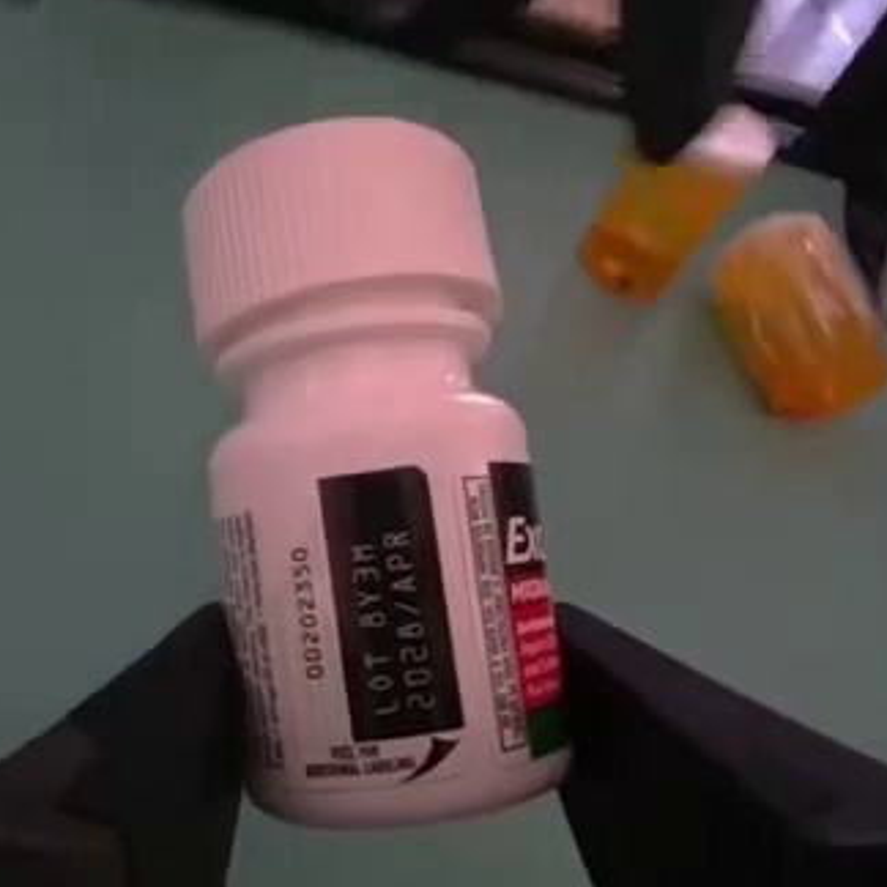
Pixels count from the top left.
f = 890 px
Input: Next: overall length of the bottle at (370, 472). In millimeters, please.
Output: About 71mm, I think.
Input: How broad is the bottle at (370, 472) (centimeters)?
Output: 3.3cm, roughly.
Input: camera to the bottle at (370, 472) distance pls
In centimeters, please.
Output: 8.6cm from the camera.
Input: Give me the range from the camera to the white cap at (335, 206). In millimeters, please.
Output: About 90mm from the camera.
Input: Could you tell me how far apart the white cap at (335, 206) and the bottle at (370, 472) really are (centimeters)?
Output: Approximately 2.7cm.
